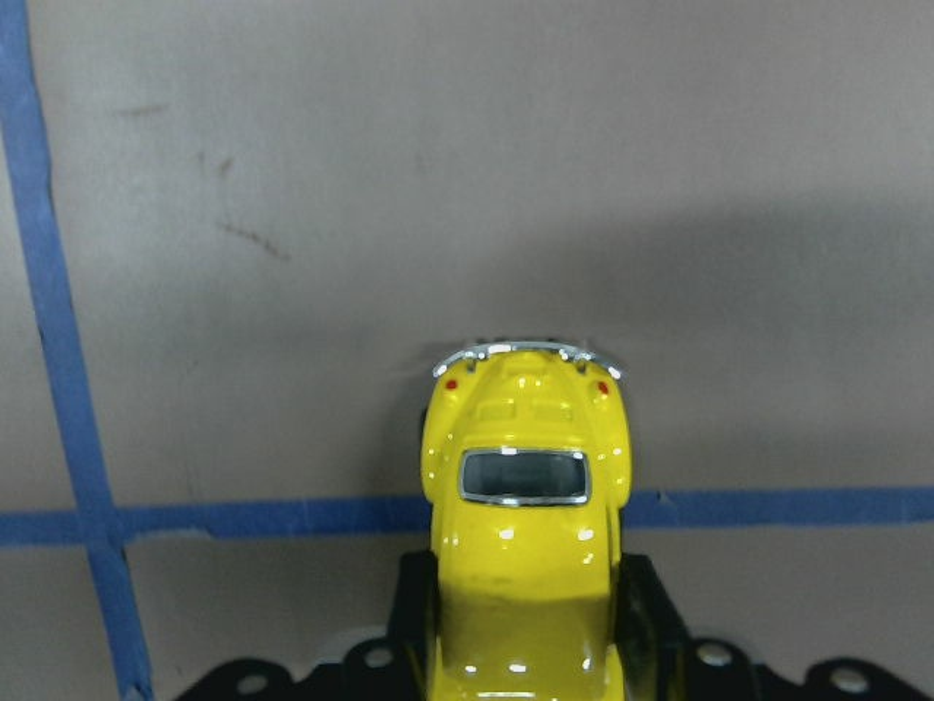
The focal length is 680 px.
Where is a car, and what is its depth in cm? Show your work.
Pixel: (527, 463)
Edge pixels: (432, 520), (619, 520)
Size in pixels = 619 - 432 = 187 px
Real size ≈ 3.9 cm
Depth = focal length × real size / size in pixels = 680 × 3.9 / 187 = 14.2 cm
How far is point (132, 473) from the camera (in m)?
0.167
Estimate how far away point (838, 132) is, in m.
0.140
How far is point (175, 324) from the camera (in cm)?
15.7
